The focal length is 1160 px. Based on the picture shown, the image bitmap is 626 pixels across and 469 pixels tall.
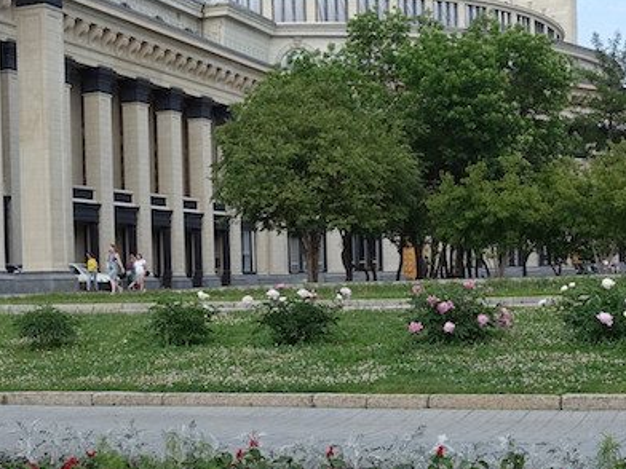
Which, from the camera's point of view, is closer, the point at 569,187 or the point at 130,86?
the point at 569,187

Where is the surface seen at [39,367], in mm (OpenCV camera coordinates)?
(-4347, 2124, 18367)

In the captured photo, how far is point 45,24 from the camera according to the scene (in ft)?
140

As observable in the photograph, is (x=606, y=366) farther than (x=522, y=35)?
No

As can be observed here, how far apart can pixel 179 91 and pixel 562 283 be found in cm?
4140

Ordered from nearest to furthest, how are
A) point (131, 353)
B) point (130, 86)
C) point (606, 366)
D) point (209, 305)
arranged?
point (606, 366), point (131, 353), point (209, 305), point (130, 86)

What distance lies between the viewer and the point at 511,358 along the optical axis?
639 inches

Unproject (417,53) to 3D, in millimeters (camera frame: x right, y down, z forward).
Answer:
(4545, -7829, 50739)

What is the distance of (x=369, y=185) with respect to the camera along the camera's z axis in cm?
3913

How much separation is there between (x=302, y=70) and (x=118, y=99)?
592 inches

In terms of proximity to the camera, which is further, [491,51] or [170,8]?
[170,8]

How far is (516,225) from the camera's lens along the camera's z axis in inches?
1614

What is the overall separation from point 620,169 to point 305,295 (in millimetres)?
31835

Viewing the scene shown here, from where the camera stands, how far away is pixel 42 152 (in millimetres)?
41990

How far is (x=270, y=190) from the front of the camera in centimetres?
3853

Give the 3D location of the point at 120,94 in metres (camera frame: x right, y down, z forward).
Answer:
(-9.96, -7.20, 60.66)

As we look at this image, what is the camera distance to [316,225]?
132ft

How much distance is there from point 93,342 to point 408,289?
9.54m

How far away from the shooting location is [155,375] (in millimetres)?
16720

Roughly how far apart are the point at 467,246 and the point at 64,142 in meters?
15.5

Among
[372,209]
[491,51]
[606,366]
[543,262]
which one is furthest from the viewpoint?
[543,262]

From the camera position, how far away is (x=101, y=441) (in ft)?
26.8

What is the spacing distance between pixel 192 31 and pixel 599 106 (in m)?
29.2
